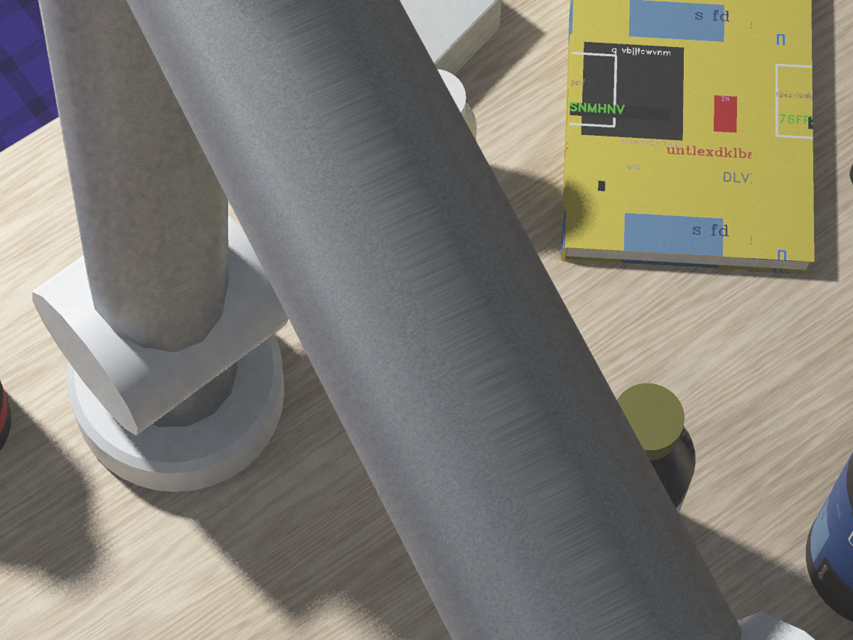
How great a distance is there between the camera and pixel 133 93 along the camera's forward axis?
759 mm

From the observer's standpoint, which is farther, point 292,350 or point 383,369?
point 292,350

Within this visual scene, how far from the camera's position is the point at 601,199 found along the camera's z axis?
117.9 cm

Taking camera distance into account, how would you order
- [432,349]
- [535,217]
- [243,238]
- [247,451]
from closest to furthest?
1. [432,349]
2. [243,238]
3. [247,451]
4. [535,217]

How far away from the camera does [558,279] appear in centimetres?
117.9

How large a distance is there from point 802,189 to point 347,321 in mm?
685

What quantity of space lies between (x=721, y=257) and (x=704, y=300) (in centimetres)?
2.3

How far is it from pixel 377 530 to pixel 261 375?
0.094 meters

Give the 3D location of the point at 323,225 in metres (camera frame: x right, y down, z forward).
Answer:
(-0.024, -0.022, 0.536)

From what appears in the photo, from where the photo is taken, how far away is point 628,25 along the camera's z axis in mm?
1219

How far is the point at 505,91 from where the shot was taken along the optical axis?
1.220 m

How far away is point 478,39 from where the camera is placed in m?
1.216

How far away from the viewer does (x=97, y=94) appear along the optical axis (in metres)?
0.765

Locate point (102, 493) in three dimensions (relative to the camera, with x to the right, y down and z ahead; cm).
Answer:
(-15.7, 8.4, 112.9)

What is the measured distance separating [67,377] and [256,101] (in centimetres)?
59.5

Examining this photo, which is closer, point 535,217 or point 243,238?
point 243,238

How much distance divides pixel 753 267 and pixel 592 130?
0.353ft

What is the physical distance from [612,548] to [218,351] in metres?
0.535

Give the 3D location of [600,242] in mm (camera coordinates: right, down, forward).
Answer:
(87, -39, 1170)

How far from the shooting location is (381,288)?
0.531 meters

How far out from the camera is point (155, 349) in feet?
3.317

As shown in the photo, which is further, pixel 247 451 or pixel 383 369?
pixel 247 451

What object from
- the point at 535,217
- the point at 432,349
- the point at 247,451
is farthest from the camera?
the point at 535,217
